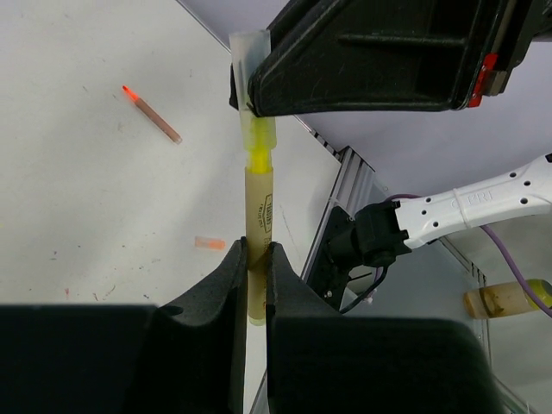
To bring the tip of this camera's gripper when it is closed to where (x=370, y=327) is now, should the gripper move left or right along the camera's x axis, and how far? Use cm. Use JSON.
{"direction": "right", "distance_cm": 1.6}

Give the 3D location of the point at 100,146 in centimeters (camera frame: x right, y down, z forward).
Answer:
(-21.7, -7.8, 41.7)

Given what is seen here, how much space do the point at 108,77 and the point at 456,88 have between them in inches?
18.54

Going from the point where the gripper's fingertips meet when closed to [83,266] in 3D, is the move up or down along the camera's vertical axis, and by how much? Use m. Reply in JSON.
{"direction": "down", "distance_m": 0.043}

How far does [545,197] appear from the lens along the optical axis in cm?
37.7

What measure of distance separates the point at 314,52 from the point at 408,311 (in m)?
0.672

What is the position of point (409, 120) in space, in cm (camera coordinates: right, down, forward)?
(27.2, -18.0, 67.9)

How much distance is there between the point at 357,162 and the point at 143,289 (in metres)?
0.551

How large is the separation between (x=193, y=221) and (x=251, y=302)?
0.324 m

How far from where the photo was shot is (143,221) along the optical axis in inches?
16.30

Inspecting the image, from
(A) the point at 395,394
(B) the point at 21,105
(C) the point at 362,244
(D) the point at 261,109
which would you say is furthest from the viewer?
(C) the point at 362,244

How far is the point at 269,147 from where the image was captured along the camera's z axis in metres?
0.123

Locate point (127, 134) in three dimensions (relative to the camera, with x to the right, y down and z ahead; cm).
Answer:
(-19.6, -10.0, 44.6)

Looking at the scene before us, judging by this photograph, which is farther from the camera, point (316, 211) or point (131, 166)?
point (316, 211)

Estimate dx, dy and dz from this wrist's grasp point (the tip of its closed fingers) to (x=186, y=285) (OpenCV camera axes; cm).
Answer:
(-10.3, 7.6, 26.7)

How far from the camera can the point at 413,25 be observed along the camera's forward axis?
120 millimetres

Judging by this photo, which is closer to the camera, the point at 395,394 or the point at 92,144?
the point at 395,394

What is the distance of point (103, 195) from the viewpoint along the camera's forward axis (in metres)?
0.396

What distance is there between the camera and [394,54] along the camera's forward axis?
0.401 ft

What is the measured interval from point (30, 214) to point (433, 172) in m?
0.727

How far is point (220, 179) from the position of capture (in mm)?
513

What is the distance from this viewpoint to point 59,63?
0.426 meters

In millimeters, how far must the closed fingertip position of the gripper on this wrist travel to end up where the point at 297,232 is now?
425

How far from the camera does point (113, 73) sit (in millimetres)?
470

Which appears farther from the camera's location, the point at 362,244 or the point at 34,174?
the point at 362,244

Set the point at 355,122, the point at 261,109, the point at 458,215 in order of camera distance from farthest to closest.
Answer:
the point at 355,122
the point at 458,215
the point at 261,109

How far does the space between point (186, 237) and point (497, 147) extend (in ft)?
2.005
